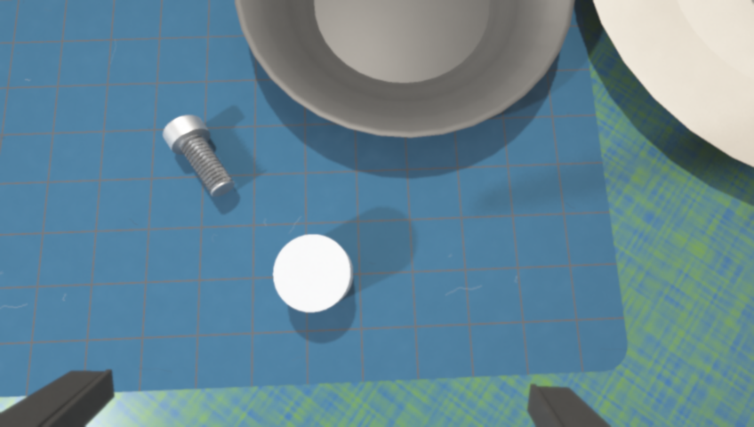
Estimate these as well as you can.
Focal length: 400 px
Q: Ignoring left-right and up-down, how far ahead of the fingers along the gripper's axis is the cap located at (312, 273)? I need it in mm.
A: 71
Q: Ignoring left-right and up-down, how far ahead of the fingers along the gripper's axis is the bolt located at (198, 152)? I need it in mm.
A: 101
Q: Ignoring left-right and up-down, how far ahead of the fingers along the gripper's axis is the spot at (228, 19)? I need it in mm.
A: 141
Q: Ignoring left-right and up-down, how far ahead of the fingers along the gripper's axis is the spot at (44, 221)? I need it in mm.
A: 103
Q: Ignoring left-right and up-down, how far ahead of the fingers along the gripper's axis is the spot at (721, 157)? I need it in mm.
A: 117
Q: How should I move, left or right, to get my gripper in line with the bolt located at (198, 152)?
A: left
